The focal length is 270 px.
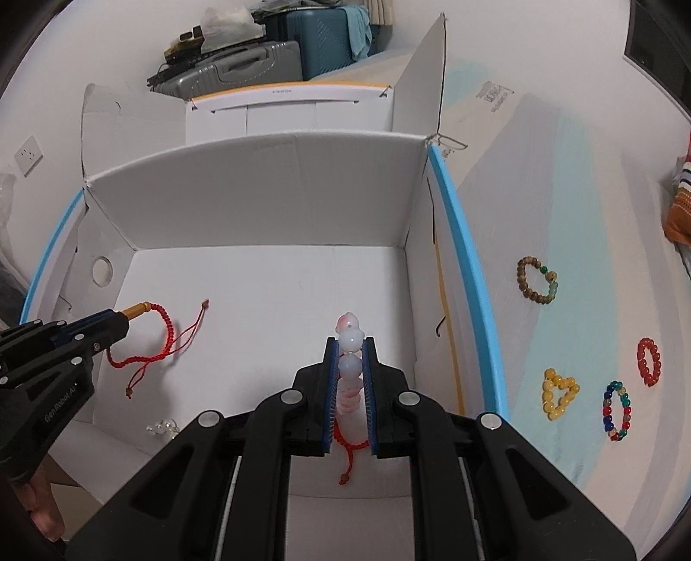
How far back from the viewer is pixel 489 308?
0.320 feet

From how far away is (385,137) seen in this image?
16.0cm

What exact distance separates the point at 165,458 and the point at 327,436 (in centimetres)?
4.5

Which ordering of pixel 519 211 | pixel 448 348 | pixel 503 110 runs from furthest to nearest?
1. pixel 503 110
2. pixel 519 211
3. pixel 448 348

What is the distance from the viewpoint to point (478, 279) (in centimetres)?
10.4

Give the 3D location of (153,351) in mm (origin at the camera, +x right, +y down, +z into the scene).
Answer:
(-188, 67, 193)

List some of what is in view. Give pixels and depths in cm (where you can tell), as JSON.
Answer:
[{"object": "striped bed", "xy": [561, 181], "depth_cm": 38.2}, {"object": "pale pink bead bracelet", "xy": [349, 367]}]

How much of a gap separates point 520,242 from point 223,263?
13.20 inches

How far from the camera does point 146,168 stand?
0.531 feet

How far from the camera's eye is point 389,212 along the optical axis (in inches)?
8.62

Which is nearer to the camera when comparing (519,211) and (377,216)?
(377,216)

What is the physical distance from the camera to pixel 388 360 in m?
0.200

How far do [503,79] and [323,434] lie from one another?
1180 millimetres

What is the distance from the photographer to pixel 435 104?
15.0 cm

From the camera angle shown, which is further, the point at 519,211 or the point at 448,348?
the point at 519,211

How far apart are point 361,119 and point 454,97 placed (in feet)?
1.451

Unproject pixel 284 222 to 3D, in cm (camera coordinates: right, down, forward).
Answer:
(-6.1, -5.3, 23.0)

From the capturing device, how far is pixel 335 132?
159 millimetres
